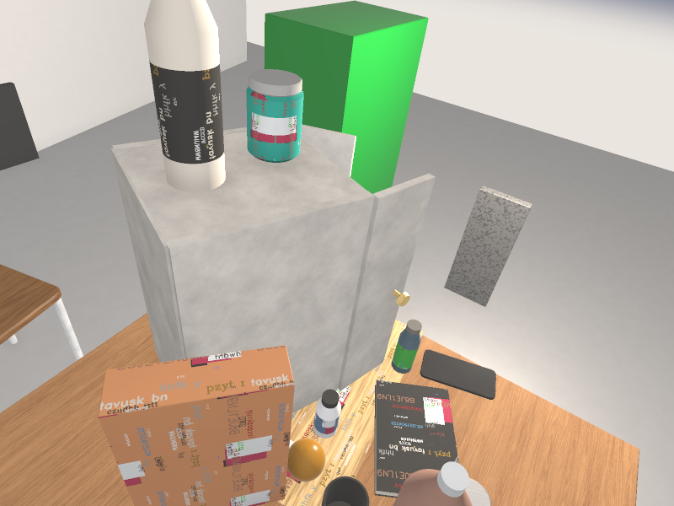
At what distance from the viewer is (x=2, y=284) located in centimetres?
151.6

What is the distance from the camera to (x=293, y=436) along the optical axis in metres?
0.799

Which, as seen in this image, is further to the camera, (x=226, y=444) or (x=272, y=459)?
(x=272, y=459)

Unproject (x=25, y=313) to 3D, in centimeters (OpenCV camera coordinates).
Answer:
(-102.0, 19.7, 143.1)

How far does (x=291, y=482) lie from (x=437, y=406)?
0.315 m

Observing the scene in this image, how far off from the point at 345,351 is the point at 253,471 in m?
0.264

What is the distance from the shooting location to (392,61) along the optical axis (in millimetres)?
1885

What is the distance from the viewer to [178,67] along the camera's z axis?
46.5 centimetres

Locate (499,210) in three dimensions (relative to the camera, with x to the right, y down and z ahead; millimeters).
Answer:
(770, -202, 2074)

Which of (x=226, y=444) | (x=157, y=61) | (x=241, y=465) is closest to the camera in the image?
(x=157, y=61)

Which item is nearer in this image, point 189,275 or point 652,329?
point 189,275

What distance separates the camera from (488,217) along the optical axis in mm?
2121

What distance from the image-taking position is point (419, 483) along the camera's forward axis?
1.634 ft

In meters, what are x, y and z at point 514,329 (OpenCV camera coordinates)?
(0.925, 0.398, 2.278)

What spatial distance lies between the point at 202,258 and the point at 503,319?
2133 millimetres

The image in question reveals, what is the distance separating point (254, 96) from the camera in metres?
0.590

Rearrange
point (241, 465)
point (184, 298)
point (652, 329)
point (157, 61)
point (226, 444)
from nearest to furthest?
point (157, 61) → point (184, 298) → point (226, 444) → point (241, 465) → point (652, 329)

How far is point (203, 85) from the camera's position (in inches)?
19.17

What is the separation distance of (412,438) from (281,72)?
661 millimetres

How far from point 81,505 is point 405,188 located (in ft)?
2.272

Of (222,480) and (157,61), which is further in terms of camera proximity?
(222,480)

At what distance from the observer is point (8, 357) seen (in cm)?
181.3

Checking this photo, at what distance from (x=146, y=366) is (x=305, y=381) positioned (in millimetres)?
339
